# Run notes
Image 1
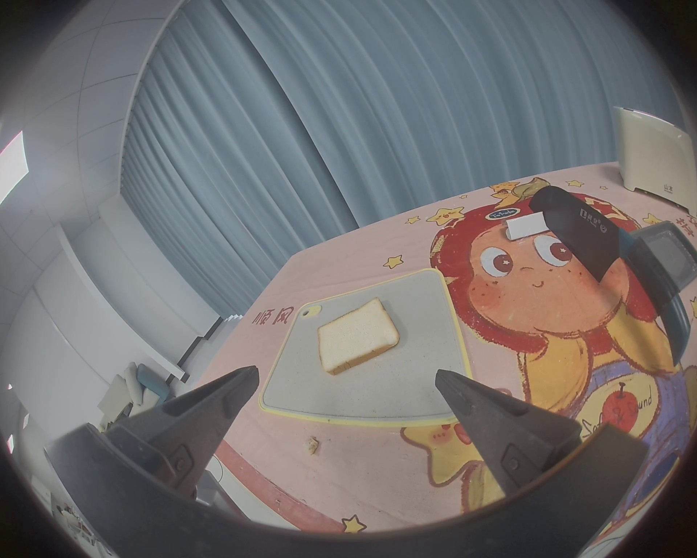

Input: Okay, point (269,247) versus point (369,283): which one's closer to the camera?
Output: point (369,283)
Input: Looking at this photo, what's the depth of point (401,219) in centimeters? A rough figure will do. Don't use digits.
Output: forty-five centimetres
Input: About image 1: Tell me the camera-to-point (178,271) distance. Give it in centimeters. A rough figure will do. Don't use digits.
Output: two hundred thirty-four centimetres
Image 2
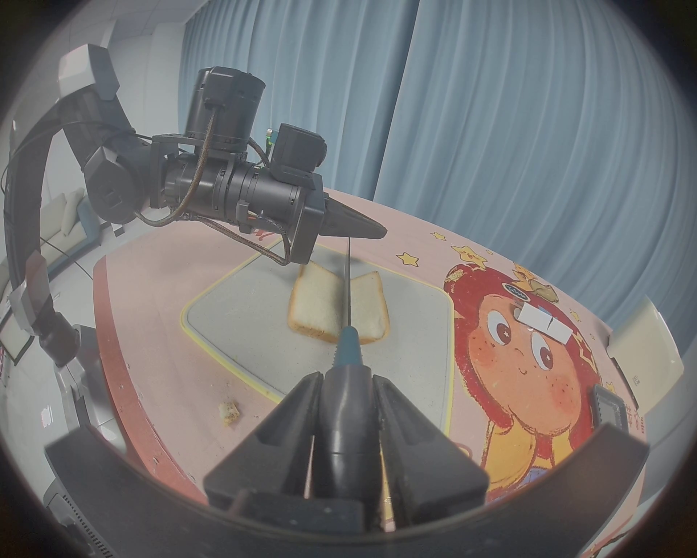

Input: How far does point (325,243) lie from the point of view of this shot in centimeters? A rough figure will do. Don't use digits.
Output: twenty-eight centimetres
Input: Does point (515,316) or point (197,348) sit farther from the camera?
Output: point (515,316)
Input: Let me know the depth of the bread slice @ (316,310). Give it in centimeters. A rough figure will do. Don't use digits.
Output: seventeen centimetres
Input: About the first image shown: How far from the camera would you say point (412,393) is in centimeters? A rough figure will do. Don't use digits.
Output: fifteen centimetres
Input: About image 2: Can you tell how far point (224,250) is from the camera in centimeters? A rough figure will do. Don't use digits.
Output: twenty-four centimetres
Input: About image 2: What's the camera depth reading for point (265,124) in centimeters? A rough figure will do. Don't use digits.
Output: one hundred two centimetres
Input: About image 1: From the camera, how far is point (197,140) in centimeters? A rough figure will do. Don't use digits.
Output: ninety-two centimetres
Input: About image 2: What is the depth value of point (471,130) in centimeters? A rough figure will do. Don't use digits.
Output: sixty centimetres
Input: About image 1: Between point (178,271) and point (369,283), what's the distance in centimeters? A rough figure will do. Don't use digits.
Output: three hundred thirty-eight centimetres
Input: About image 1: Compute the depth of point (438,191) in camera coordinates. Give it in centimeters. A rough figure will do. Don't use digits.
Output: eighty-three centimetres
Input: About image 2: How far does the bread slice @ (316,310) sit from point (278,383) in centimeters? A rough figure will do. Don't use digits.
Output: seven centimetres
